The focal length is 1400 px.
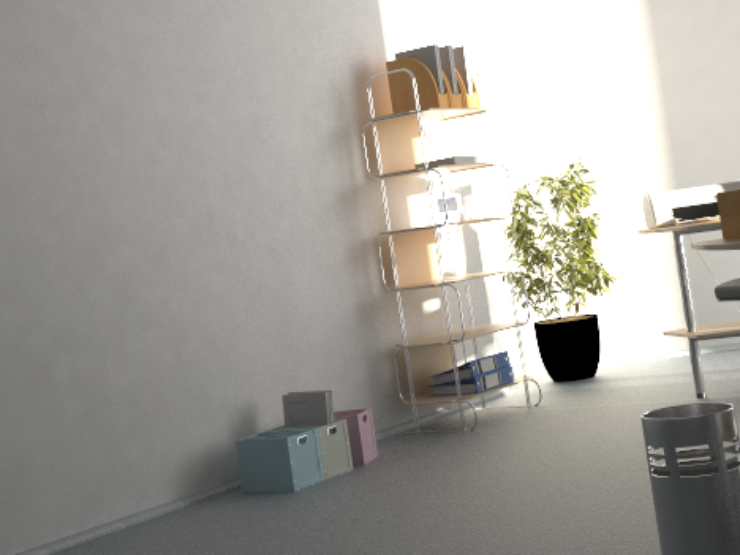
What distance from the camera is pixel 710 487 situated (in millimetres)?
3127

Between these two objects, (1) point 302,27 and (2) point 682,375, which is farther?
(2) point 682,375

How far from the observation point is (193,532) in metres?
4.58

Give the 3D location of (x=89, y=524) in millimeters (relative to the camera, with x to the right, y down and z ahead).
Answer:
(-941, 824, 4732)

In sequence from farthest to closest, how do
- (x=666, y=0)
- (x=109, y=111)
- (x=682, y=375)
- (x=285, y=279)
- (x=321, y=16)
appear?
1. (x=666, y=0)
2. (x=682, y=375)
3. (x=321, y=16)
4. (x=285, y=279)
5. (x=109, y=111)

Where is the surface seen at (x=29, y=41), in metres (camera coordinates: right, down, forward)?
(-1.16, -0.80, 4.71)

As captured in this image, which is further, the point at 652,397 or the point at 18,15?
the point at 652,397

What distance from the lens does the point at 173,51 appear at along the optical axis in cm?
530

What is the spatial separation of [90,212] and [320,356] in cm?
137

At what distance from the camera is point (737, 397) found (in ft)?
19.2

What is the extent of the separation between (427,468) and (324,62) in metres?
1.92

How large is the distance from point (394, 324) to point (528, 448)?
1.21 meters

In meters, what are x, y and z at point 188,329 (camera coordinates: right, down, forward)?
(-0.67, 0.19, 5.22)

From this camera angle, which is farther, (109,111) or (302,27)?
(302,27)

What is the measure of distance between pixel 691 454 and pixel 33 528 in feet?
7.60

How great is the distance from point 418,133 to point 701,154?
191cm

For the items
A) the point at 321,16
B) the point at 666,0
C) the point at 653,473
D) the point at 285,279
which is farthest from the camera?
the point at 666,0

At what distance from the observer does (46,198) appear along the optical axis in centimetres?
471

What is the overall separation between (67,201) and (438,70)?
205 centimetres

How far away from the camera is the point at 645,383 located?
6.71 meters

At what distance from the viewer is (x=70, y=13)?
16.0 feet

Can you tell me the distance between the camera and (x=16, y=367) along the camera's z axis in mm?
4540

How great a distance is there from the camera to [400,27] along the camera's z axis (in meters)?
6.62
